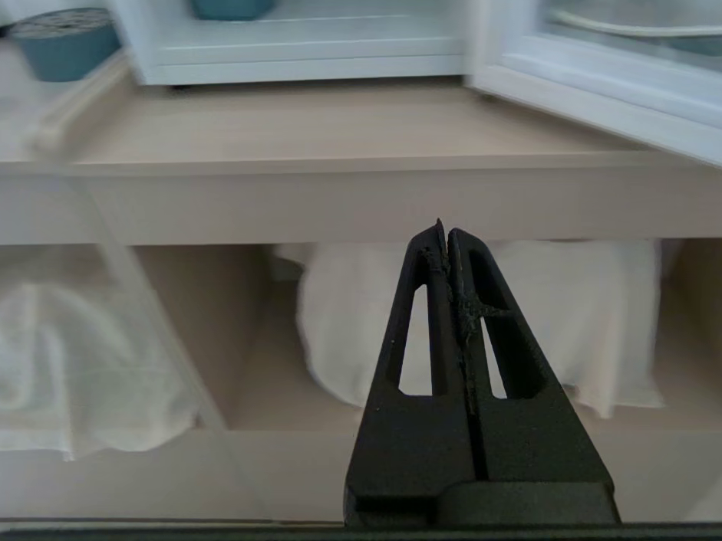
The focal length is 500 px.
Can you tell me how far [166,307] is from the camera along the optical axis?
631 mm

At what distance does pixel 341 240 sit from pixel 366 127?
0.373ft

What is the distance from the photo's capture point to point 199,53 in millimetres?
526

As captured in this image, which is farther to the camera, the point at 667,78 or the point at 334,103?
the point at 334,103

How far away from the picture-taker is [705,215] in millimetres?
451

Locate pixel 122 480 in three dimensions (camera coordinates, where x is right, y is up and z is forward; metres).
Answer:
(-0.435, -0.386, 0.958)

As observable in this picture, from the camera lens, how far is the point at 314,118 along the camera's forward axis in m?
0.496

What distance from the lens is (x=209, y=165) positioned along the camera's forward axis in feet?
1.504

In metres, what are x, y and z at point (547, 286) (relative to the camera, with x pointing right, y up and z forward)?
(0.245, -0.021, 0.639)

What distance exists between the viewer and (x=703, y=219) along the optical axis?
45.4 centimetres

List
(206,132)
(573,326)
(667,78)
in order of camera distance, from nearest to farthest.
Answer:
(667,78) < (206,132) < (573,326)

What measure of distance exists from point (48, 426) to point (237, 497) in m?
0.351

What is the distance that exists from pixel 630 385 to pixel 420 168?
573 mm

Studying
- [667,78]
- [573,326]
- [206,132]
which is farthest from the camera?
[573,326]

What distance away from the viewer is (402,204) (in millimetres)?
471

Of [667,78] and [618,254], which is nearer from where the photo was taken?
[667,78]

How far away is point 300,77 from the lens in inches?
20.79

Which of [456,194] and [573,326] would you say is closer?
[456,194]

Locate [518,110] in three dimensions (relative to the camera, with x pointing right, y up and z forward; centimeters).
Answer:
(15.4, 15.6, 47.7)

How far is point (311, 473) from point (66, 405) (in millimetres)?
407

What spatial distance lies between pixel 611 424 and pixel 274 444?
53.5 cm

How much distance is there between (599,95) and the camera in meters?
0.388

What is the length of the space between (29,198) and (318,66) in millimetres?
310
